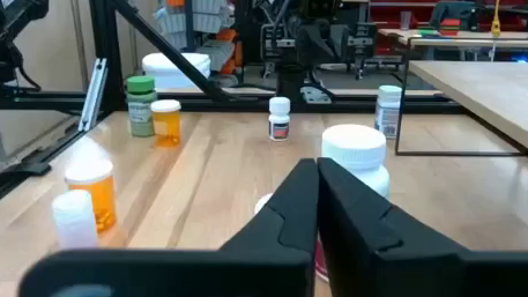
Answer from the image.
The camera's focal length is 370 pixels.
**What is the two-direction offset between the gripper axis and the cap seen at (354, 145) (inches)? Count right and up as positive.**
1.8, -2.8

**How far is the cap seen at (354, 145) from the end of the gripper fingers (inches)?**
7.2

